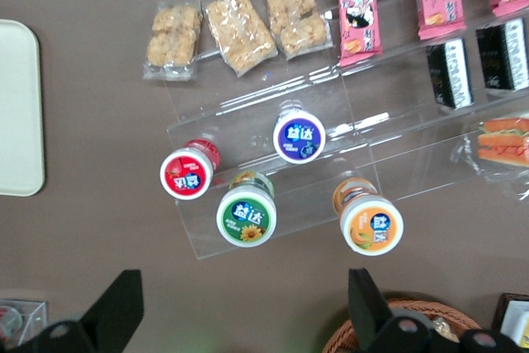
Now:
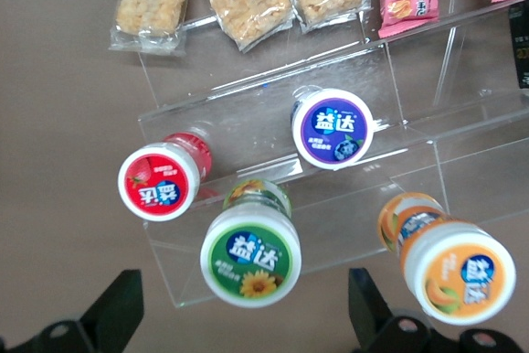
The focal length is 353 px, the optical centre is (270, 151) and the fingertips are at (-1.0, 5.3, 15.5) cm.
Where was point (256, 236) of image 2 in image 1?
[249, 204]
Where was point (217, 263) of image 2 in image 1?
[227, 221]
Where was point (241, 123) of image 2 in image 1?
[240, 131]
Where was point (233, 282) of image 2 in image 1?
[236, 231]
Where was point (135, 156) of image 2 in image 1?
[171, 157]
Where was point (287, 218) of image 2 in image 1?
[269, 194]
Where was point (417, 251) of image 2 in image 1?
[346, 213]
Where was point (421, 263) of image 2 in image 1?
[347, 219]
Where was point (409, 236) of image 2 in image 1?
[344, 204]
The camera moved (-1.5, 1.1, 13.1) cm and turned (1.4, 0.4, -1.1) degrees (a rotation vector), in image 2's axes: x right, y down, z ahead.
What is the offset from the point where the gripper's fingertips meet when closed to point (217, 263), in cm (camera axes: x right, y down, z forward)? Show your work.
In image 1: (227, 221)
Lens distortion: small
Corrected for the turn = (227, 221) rotated by (-1.4, -0.4, 1.1) degrees = (223, 229)
Shift in y = 229 - 263 = -34 px
Pixels from centre = 229 - 151 = 78 px
Depth = (focal length * move down - pixels from centre * move ahead) / shift = (353 * 1.1 - 78 * 13.1) / (-34) = (388.3 - 1021.8) / (-34) = -633.5 / (-34) = 18.6 cm
Right of the camera = (x - centre x) * depth / focal length = (217 - 270) * 18.6 / 353 = -2.8 cm
Down from the camera = (y - centre y) * depth / focal length = (263 - 151) * 18.6 / 353 = 5.9 cm
From the fingertips = (right, down, depth) - fingertips = (-2.8, 5.9, 18.6) - (-1.0, 5.3, 15.5) = (-1.8, 0.6, 3.1) cm
Between the fingers? no
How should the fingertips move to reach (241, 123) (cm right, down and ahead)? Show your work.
In image 1: (240, 131)
Lens distortion: small, but the shift is too small to rely on once the turn is undone
Depth by eye ≈ 40.3 cm
Right of the camera = (x - centre x) * depth / focal length = (241 - 270) * 40.3 / 353 = -3.3 cm
Down from the camera = (y - centre y) * depth / focal length = (123 - 151) * 40.3 / 353 = -3.2 cm
From the fingertips = (right, down, depth) - fingertips = (-3.3, -3.2, 40.3) - (-1.0, 5.3, 15.5) = (-2.3, -8.5, 24.8) cm
Between the fingers? no
